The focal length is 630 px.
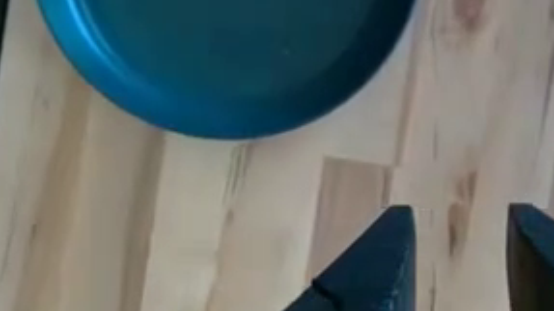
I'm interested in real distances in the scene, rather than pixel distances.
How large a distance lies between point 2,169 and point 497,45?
0.28m

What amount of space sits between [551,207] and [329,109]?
0.472 feet

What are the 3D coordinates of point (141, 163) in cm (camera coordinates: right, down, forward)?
(-7.3, 0.4, 37.2)

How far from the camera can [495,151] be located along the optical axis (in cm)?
34.6

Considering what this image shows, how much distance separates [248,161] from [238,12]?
8.3 cm

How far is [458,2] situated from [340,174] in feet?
0.39

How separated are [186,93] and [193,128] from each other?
2.5cm

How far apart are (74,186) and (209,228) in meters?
0.08

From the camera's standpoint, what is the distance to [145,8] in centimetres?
35.5

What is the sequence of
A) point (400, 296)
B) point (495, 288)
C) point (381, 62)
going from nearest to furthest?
1. point (400, 296)
2. point (381, 62)
3. point (495, 288)

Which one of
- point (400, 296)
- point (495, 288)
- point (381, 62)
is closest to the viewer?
point (400, 296)

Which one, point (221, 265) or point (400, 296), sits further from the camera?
point (221, 265)

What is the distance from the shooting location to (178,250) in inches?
14.72

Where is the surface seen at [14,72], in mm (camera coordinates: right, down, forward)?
(-141, -46, 376)

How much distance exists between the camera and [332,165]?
359 mm

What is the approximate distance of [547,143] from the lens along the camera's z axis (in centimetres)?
34.2

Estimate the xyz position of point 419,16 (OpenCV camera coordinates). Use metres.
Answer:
(0.081, -0.079, 0.345)

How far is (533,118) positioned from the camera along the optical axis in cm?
34.2

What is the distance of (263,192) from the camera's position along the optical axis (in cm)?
36.5

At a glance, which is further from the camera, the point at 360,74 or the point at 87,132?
the point at 87,132

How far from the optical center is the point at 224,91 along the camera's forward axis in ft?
1.16

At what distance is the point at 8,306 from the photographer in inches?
15.30

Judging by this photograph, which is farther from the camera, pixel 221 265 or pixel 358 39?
pixel 221 265
